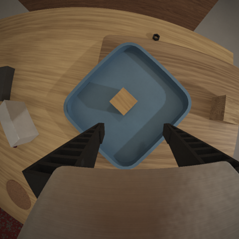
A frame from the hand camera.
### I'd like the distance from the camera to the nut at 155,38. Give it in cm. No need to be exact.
22

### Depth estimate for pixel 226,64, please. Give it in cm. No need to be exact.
21

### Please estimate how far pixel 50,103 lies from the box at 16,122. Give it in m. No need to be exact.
0.08

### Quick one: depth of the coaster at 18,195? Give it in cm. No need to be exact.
25

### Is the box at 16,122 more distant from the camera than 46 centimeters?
no

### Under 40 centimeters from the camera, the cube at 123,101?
yes

